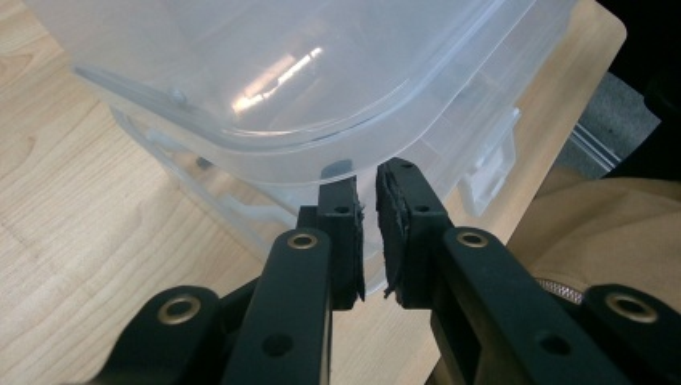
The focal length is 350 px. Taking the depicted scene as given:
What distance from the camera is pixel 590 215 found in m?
0.324

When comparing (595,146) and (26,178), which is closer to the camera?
(26,178)

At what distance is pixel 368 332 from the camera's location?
0.273 meters

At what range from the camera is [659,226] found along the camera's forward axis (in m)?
0.264

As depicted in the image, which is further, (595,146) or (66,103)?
(595,146)

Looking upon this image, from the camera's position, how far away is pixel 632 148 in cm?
127.9

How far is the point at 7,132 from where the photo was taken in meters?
0.265

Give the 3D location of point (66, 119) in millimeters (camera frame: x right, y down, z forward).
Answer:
(-219, -59, 277)

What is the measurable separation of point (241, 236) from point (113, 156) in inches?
4.75

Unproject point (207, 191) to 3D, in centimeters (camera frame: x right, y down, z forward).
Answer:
(-10.7, -0.1, 28.1)

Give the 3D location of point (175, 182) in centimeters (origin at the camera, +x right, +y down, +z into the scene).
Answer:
(-13.2, -0.9, 27.9)

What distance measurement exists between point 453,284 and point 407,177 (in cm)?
3.9

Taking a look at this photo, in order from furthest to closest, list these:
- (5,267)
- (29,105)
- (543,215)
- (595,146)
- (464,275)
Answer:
(595,146), (543,215), (29,105), (5,267), (464,275)

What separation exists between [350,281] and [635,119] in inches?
67.07

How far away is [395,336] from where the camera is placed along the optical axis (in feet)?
0.908

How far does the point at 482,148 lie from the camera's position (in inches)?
8.97

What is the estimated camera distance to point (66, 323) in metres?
0.235

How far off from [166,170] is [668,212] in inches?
16.03

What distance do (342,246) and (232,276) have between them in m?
0.204

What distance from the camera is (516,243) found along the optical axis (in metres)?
0.336

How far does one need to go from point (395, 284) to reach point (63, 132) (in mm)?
305

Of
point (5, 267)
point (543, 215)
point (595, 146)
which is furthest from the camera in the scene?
point (595, 146)

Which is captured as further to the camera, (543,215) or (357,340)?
(543,215)
